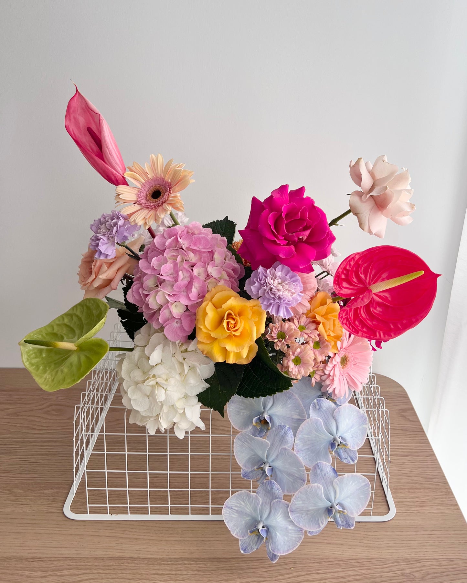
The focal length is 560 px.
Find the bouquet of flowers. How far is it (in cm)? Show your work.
Location: (244, 327)
Edges: (65, 117), (370, 491)
Apparent span = sqrt((370 - 65)**2 + (491 - 117)**2) = 483 px
Physical span ~ 53.7 cm
Distance from the camera = focal length * physical span / apparent span = 560 * 53.7 / 483 = 62.3 cm
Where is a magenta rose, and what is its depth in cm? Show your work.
Location: (286, 231)
Edges: (240, 233), (330, 230)
Apparent span = sqrt((330 - 240)**2 + (233 - 230)**2) = 90 px
Physical span ~ 9.5 cm
Distance from the camera = focal length * physical span / apparent span = 560 * 9.5 / 90 = 59.1 cm
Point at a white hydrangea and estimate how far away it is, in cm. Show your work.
Location: (163, 382)
Edges: (148, 324), (181, 438)
Apparent span = sqrt((181 - 148)**2 + (438 - 324)**2) = 119 px
Physical span ~ 13.3 cm
Distance from the camera = focal length * physical span / apparent span = 560 * 13.3 / 119 = 62.6 cm
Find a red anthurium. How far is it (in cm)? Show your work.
Location: (383, 291)
Edges: (340, 309), (437, 274)
Apparent span = sqrt((437 - 340)**2 + (309 - 274)**2) = 103 px
Physical span ~ 11.3 cm
Distance from the camera = focal length * physical span / apparent span = 560 * 11.3 / 103 = 61.4 cm
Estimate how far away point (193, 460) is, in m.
0.815
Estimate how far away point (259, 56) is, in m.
0.911
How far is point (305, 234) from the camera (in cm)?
58.3
